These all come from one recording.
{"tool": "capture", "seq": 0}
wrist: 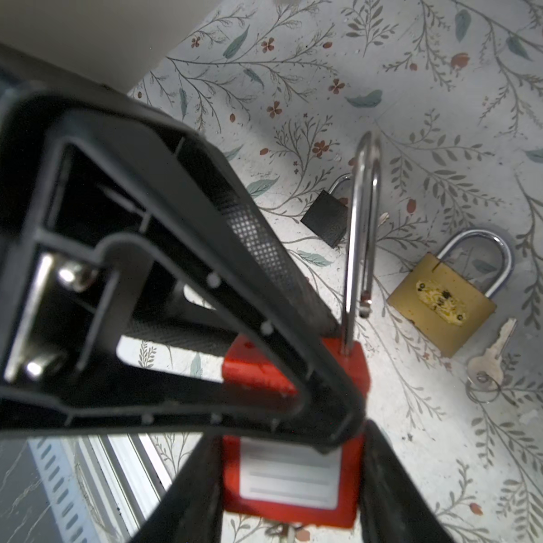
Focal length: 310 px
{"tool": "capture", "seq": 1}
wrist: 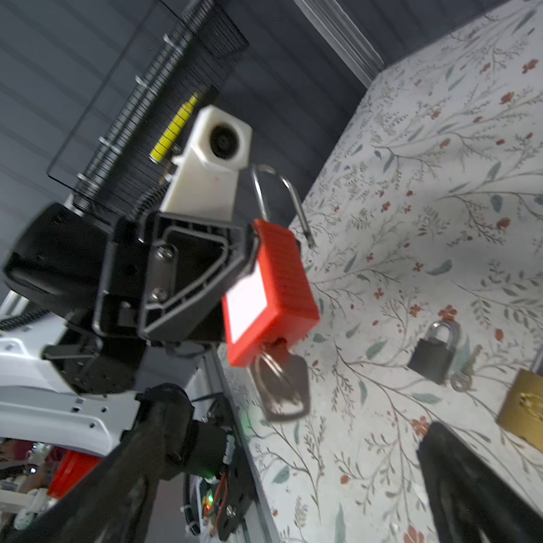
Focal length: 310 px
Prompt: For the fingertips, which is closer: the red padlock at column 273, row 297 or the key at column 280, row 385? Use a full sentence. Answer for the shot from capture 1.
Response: For the red padlock at column 273, row 297 versus the key at column 280, row 385, the item nearer the tool tip is the key.

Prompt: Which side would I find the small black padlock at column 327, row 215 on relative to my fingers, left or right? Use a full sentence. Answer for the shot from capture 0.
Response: Horizontally, the small black padlock at column 327, row 215 is offset from the gripper to the right.

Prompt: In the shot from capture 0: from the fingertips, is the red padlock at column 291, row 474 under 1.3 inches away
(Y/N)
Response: Y

